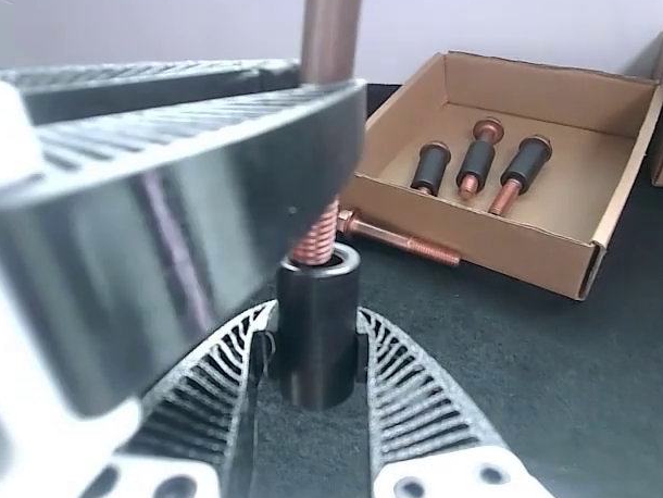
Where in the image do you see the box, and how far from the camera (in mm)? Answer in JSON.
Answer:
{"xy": [492, 243], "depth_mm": 265}

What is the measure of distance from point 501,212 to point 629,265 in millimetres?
73

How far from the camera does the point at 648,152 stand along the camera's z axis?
333 millimetres

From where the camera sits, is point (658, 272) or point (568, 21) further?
point (568, 21)

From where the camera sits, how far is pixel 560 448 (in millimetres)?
213

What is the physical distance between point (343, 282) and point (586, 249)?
167mm

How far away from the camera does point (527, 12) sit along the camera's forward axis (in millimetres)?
360

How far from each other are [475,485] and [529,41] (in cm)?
37.6

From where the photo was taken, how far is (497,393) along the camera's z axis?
0.24m

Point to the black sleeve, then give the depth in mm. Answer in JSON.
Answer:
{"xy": [319, 302], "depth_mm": 106}

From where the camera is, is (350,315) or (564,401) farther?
(564,401)

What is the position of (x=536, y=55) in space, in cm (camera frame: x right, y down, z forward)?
(15.6, -14.7, 37.7)

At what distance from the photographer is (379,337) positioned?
0.371 ft

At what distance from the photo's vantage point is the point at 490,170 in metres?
0.34

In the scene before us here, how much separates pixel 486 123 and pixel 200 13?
0.28 m

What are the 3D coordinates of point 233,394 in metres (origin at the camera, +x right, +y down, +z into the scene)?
(-0.019, 0.027, 0.094)

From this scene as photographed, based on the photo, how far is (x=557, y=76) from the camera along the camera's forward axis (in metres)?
0.35

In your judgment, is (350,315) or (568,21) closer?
(350,315)

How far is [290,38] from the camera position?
17.26 inches
